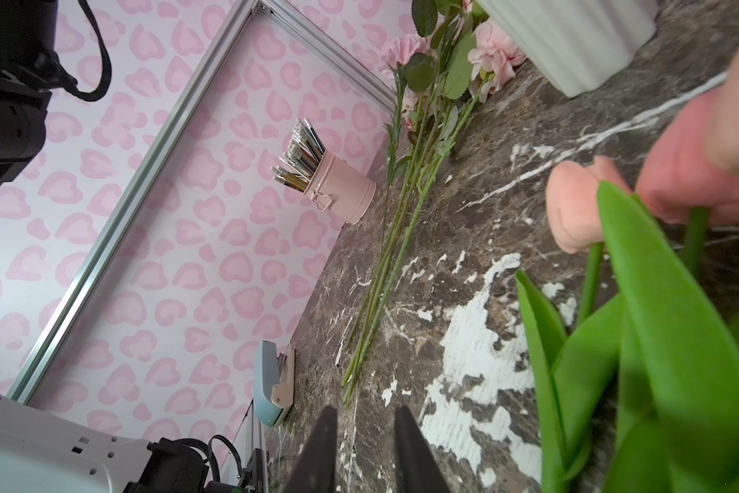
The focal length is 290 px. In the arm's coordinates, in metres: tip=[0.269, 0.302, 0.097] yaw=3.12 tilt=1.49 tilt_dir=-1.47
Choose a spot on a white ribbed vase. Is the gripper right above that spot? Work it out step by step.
White ribbed vase: at (580, 40)
Where the gripper would land: (543, 488)
Gap right in the image ≈ 0.153 m
Gap up in the image ≈ 0.165 m
Image right, in the arm's axes = (cos(yaw), sin(yaw)) = (cos(3.12), sin(3.12)) = (-1.000, 0.022)
Image up, in the arm's axes = (-sin(yaw), cos(yaw)) = (-0.022, -1.000)
Move = gap right × image right + gap up × image up = 0.153 × (-1.000, 0.022) + 0.165 × (-0.022, -1.000) = (-0.157, -0.162) m
New position = tip + move = (0.269, 0.302) + (-0.157, -0.162) = (0.112, 0.140) m
Distance to move = √((-0.157)² + (-0.162)²) = 0.226 m
Lined up (within 0.02 m)? 0.226 ≥ 0.02, so no
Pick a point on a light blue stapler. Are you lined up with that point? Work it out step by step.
Light blue stapler: at (272, 389)
Where the gripper would land: (543, 488)
Gap right in the image ≈ -0.332 m
Gap up in the image ≈ 0.202 m
Image right, in the arm's axes = (cos(yaw), sin(yaw)) = (cos(3.12), sin(3.12)) = (-1.000, 0.022)
Image up, in the arm's axes = (-sin(yaw), cos(yaw)) = (-0.022, -1.000)
Move = gap right × image right + gap up × image up = -0.332 × (-1.000, 0.022) + 0.202 × (-0.022, -1.000) = (0.328, -0.209) m
New position = tip + move = (0.269, 0.302) + (0.328, -0.209) = (0.597, 0.093) m
Distance to move = √(0.328² + (-0.209)²) = 0.389 m
Lined up (within 0.02 m)? 0.389 ≥ 0.02, so no
